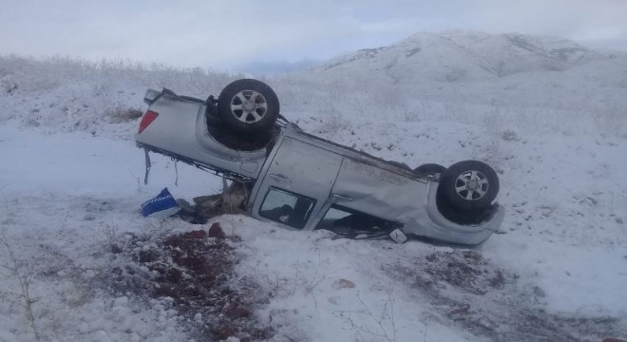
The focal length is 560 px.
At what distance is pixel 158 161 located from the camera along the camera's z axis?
426 inches

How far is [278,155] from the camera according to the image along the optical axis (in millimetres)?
6742

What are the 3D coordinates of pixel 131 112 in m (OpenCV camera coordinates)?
(-4.31, -1.38, 13.18)

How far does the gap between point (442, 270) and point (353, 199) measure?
1335 mm

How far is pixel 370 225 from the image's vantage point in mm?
7137

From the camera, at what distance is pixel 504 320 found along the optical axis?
525 cm

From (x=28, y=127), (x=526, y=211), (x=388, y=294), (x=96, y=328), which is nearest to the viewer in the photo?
(x=96, y=328)

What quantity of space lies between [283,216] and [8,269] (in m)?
3.08

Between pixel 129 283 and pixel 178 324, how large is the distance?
77cm

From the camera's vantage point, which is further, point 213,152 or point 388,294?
point 213,152

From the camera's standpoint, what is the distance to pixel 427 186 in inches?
281

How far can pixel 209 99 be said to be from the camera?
6.97 metres

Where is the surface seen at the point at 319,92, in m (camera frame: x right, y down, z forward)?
(0.18, -2.32, 16.45)

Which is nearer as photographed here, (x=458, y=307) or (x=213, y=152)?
(x=458, y=307)

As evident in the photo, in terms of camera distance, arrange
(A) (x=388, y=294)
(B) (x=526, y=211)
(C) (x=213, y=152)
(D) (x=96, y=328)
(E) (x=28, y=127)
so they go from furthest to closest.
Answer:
(E) (x=28, y=127) → (B) (x=526, y=211) → (C) (x=213, y=152) → (A) (x=388, y=294) → (D) (x=96, y=328)

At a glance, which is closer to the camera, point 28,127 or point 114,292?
point 114,292

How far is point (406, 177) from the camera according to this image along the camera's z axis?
7059mm

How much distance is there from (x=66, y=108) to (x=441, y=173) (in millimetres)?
9852

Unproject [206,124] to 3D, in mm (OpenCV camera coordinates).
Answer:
(-1303, -562, 6789)

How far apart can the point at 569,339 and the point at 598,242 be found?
3283mm

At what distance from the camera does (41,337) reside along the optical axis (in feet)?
12.9

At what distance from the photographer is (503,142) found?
10531 mm

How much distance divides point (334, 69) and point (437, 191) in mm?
30578
